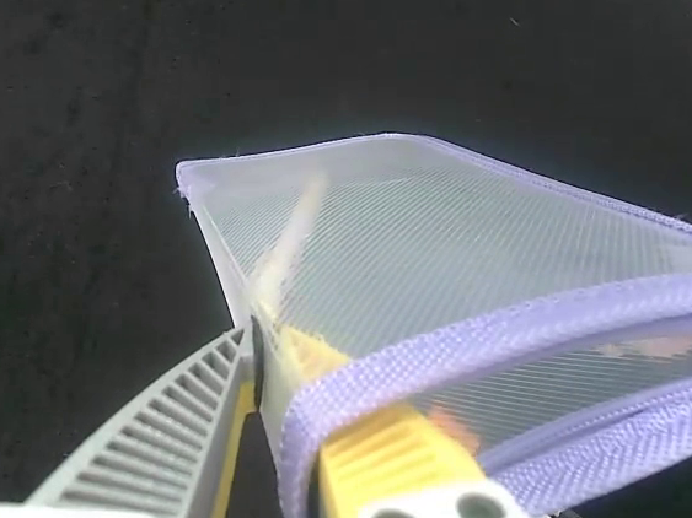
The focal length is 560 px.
Prompt: Can you tell me whether the point at [207, 411] or the pouch at [438, 243] is closer to the camera?
Options: the pouch at [438, 243] | the point at [207, 411]
Response: the point at [207, 411]

Prompt: Please report the distance between the lens and the point at [664, 513].
Options: 27 centimeters | 45 centimeters
Response: 27 centimeters

Prompt: Distance of the point at [466, 91] from the lens?
Options: 6 centimeters | 17 centimeters | 10 centimeters | 29 centimeters
Response: 29 centimeters

Prompt: Tell me if the point at [96, 281] is nearer to the camera than 57 centimeters.
Options: No | Yes
Response: Yes

Prompt: Compute the norm of the vector from the point at [187, 329] to the pouch at [438, 243].
Options: 29 centimeters | 45 centimeters | 19 centimeters | 12 centimeters
Response: 12 centimeters

